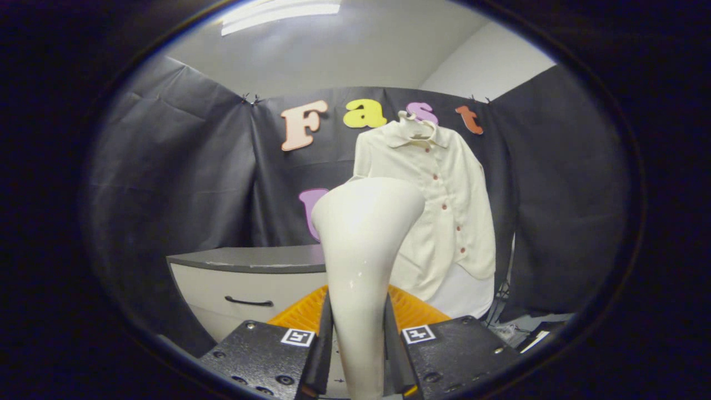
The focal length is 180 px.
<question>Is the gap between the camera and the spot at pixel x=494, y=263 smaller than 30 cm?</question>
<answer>Nope</answer>
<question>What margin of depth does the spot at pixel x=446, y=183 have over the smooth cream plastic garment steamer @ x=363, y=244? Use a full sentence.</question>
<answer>Along the optical axis, the spot at pixel x=446, y=183 is offset behind the smooth cream plastic garment steamer @ x=363, y=244 by 34.0 cm.</answer>
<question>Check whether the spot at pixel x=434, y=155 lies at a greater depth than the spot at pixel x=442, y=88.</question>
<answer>Nope</answer>
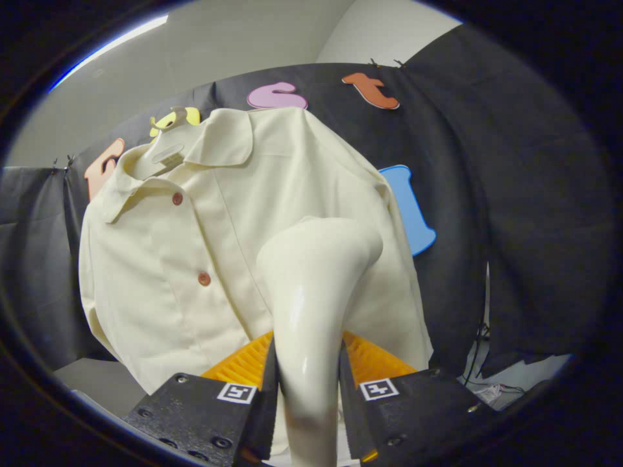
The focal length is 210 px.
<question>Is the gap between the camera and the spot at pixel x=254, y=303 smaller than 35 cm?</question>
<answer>Yep</answer>
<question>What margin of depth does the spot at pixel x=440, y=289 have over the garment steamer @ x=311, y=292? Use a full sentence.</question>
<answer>Along the optical axis, the spot at pixel x=440, y=289 is offset behind the garment steamer @ x=311, y=292 by 43.8 cm.</answer>
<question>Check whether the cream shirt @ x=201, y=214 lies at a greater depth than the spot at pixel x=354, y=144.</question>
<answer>Nope</answer>
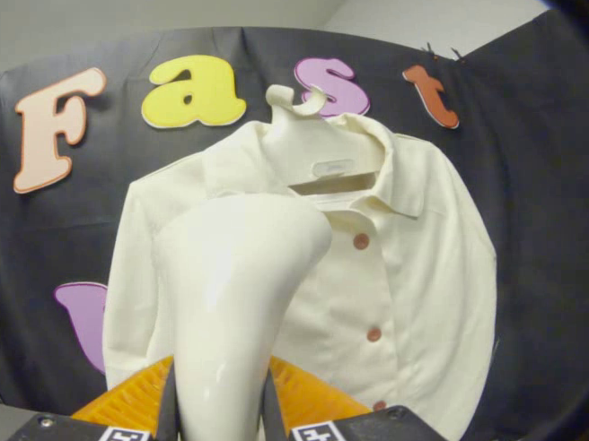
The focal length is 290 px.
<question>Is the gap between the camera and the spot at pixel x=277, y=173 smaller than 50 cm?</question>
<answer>Yep</answer>
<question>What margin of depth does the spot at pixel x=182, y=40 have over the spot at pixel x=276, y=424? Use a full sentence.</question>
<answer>Along the optical axis, the spot at pixel x=182, y=40 is offset behind the spot at pixel x=276, y=424 by 54.9 cm.</answer>
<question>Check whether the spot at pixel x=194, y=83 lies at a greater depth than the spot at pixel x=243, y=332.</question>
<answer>Yep</answer>
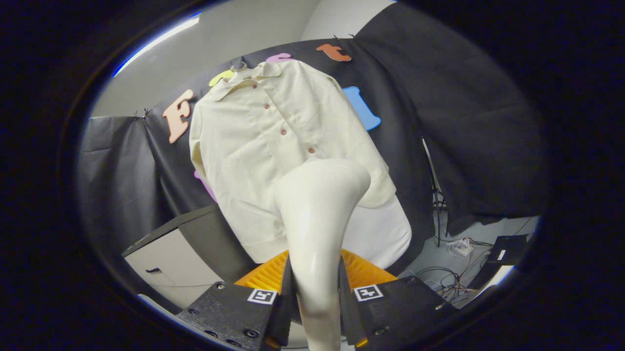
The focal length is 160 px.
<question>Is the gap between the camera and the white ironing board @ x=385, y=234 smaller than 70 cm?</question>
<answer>Yep</answer>
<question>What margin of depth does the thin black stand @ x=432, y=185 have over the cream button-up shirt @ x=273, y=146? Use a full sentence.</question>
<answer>Along the optical axis, the thin black stand @ x=432, y=185 is offset behind the cream button-up shirt @ x=273, y=146 by 57.4 cm.</answer>
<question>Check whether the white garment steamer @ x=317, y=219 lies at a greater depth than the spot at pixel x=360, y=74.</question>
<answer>Nope</answer>
